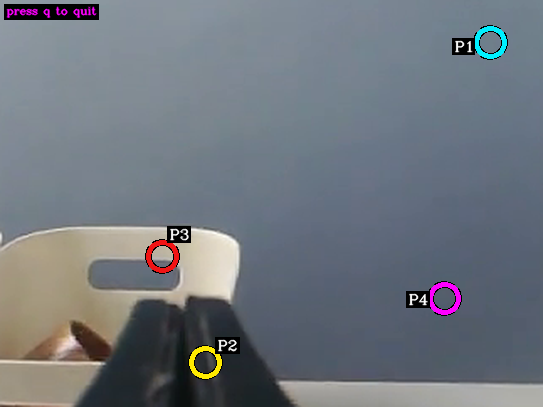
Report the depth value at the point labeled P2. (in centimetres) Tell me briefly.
9.7cm from the camera.
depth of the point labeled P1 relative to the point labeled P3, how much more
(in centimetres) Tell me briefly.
It's 26.3cm deeper.
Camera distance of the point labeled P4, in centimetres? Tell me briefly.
The depth is 100.3cm.
